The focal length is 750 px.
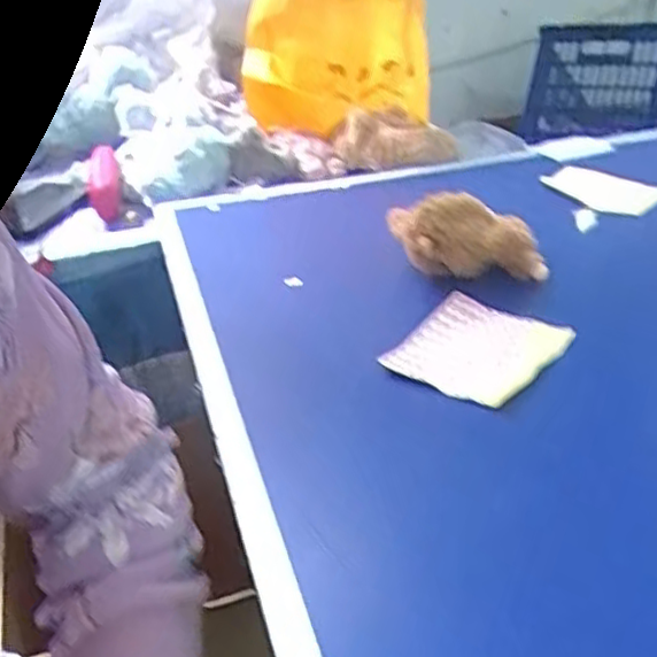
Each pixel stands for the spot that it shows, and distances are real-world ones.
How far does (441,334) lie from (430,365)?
0.04 m

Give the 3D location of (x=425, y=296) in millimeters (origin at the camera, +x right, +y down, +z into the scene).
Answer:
(78, -25, 599)

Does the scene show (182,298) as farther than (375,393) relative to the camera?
Yes

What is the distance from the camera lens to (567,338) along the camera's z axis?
1.822ft

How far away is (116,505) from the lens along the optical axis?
401mm

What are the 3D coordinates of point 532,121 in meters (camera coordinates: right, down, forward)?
(0.409, -0.416, 1.500)

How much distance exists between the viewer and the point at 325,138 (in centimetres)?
92.5

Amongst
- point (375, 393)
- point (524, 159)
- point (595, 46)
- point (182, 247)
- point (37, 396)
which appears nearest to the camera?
point (37, 396)

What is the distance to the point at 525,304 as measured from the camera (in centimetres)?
60.5

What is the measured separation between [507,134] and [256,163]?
776mm

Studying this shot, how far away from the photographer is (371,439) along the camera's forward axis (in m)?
0.52

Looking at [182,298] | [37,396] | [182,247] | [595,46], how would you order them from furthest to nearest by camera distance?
[595,46] > [182,247] > [182,298] > [37,396]

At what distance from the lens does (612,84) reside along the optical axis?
4.784 feet

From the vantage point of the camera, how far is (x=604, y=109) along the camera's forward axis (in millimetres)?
1528

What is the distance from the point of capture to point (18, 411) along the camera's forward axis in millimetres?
319

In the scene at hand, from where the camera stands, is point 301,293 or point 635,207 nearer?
point 301,293

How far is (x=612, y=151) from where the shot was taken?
901 mm

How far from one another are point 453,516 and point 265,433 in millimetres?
154

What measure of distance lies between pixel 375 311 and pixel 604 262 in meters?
0.29

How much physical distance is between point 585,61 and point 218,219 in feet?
3.25

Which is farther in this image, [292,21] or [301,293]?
[292,21]

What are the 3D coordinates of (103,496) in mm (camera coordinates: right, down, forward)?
(-118, 89, 401)

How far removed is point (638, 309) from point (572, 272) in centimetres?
7.5
